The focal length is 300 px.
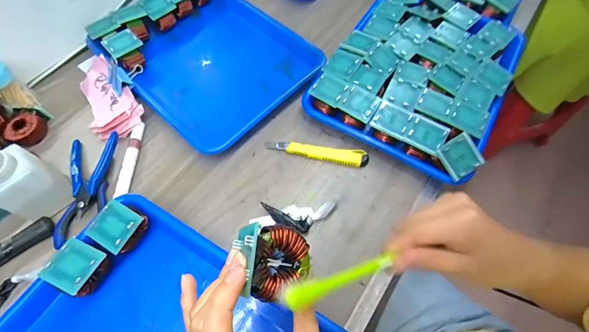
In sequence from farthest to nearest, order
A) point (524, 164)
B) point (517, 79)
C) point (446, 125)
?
point (524, 164), point (517, 79), point (446, 125)

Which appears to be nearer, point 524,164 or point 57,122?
point 57,122

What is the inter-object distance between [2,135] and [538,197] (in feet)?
6.12

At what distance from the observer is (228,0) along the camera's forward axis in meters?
0.57

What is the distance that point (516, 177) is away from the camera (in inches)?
56.29

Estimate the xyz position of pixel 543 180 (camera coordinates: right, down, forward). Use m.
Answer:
(1.150, 0.068, 1.401)

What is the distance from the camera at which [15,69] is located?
1.462 ft

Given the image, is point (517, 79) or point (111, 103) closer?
point (111, 103)

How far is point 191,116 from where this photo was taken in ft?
1.56

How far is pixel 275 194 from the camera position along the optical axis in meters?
0.40

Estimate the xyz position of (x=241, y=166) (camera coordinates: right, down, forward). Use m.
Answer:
(-0.073, 0.001, 0.419)

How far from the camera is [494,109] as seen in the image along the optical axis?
1.438 feet

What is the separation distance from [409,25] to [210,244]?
0.44m

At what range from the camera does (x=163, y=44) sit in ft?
1.76

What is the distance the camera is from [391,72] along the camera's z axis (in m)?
0.45

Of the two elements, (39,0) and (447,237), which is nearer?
(447,237)

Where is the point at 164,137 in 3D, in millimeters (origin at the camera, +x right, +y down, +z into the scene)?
(-189, -41, 440)

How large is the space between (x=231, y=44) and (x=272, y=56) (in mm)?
84

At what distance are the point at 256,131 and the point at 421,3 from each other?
1.210 ft

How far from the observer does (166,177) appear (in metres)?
0.41

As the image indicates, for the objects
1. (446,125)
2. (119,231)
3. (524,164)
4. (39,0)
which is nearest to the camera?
(119,231)

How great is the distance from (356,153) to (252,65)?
0.817 feet

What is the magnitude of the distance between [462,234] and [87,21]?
601 mm
